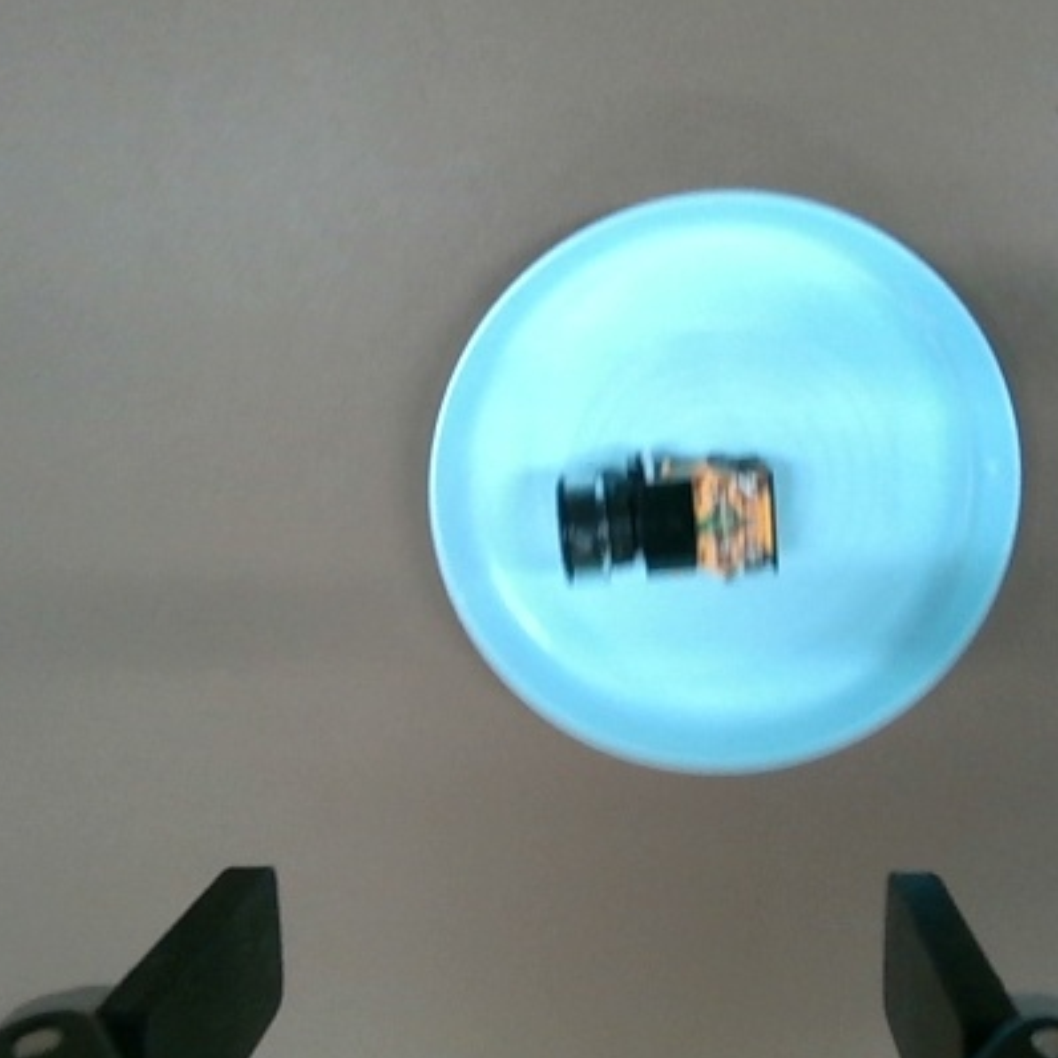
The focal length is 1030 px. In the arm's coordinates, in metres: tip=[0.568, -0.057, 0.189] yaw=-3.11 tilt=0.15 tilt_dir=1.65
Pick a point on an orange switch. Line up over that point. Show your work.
Orange switch: at (668, 519)
Going straight down, the gripper lands at: (611, 589)
Offset right in the picture ≈ 0.019 m
Offset up in the picture ≈ 0.030 m
Picture right, in the arm's axes = (cos(yaw), sin(yaw)) = (cos(-3.11), sin(-3.11)) = (-1.000, -0.032)
Picture up, in the arm's axes = (-sin(yaw), cos(yaw)) = (0.032, -1.000)
Move = offset right * picture right + offset up * picture up = 0.019 * (-1.000, -0.032) + 0.030 * (0.032, -1.000) = (-0.018, -0.031) m
New position = tip + move = (0.568, -0.057) + (-0.018, -0.031) = (0.550, -0.088) m
Distance to move = sqrt((-0.018)^2 + (-0.031)^2) = 0.036 m
Lined up already (within 0.02 m)? 0.036 >= 0.02, so no
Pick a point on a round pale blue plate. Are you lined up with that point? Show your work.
Round pale blue plate: at (851, 341)
Going straight down, the gripper lands at: (611, 589)
Offset right in the picture ≈ 0.078 m
Offset up in the picture ≈ 0.082 m
Picture right, in the arm's axes = (cos(yaw), sin(yaw)) = (cos(-3.11), sin(-3.11)) = (-1.000, -0.032)
Picture up, in the arm's axes = (-sin(yaw), cos(yaw)) = (0.032, -1.000)
Move = offset right * picture right + offset up * picture up = 0.078 * (-1.000, -0.032) + 0.082 * (0.032, -1.000) = (-0.075, -0.084) m
New position = tip + move = (0.568, -0.057) + (-0.075, -0.084) = (0.493, -0.141) m
Distance to move = sqrt((-0.075)^2 + (-0.084)^2) = 0.113 m
Lined up (within 0.02 m)? 0.113 >= 0.02, so no
